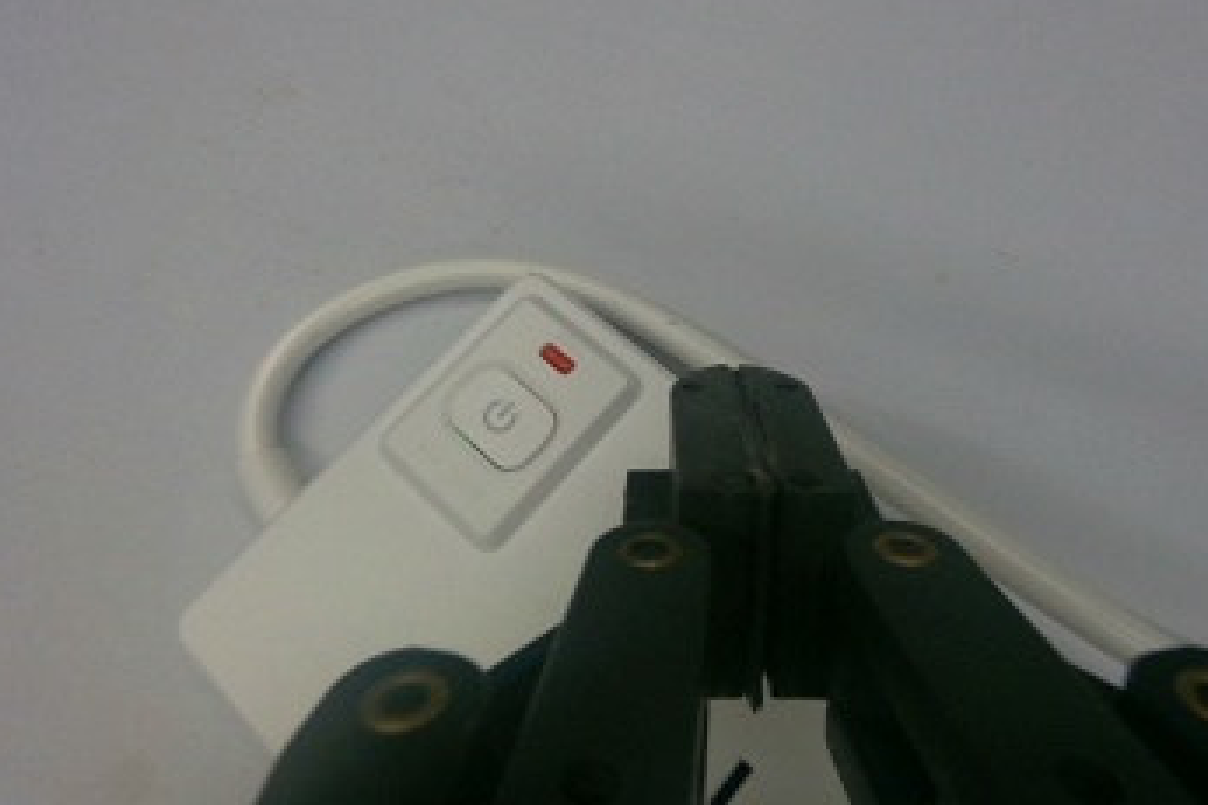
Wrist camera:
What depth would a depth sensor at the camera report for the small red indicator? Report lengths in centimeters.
around 13.2 centimetres
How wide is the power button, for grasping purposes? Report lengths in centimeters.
around 1.3 centimetres
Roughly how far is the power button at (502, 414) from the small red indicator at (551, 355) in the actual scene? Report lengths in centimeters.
around 1.3 centimetres
